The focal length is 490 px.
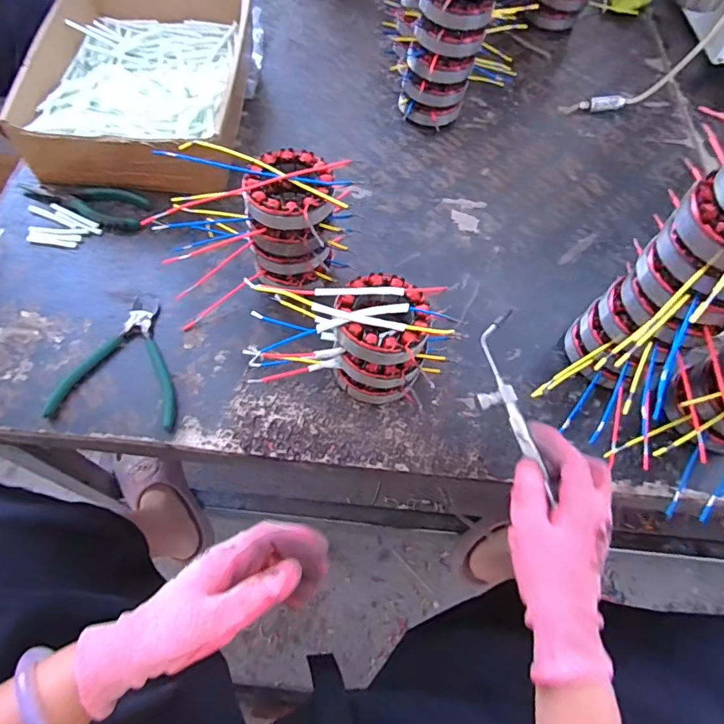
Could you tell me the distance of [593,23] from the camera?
874mm

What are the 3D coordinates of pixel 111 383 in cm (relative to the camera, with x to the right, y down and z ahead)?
(-25.5, 2.1, 48.0)

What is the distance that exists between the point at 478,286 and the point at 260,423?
0.302 m

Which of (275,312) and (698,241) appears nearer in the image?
(698,241)

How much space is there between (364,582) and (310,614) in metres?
0.115

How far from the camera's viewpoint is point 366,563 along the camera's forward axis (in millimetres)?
964

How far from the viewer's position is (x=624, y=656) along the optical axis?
481mm

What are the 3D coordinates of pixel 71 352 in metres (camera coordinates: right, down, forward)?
(-0.301, -0.010, 0.483)

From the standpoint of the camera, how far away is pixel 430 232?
619 millimetres

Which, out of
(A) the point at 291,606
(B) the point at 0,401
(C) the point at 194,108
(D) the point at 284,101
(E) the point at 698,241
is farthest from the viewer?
(A) the point at 291,606

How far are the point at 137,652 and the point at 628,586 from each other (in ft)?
3.150

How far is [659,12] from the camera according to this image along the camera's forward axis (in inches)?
33.91

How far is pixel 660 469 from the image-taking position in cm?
50.5

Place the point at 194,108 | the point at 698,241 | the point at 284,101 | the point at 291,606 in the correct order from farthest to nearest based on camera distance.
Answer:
the point at 291,606
the point at 284,101
the point at 194,108
the point at 698,241

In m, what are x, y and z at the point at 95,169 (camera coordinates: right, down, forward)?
(-0.318, -0.230, 0.553)

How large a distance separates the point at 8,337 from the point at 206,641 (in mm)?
377

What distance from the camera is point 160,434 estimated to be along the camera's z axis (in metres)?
0.462

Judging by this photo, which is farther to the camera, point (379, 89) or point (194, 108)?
point (379, 89)

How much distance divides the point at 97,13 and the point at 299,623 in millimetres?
1032

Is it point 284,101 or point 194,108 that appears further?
point 284,101

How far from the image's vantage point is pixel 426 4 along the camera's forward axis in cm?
58.2

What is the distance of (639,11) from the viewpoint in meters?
0.862

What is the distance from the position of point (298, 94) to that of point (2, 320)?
50.7cm
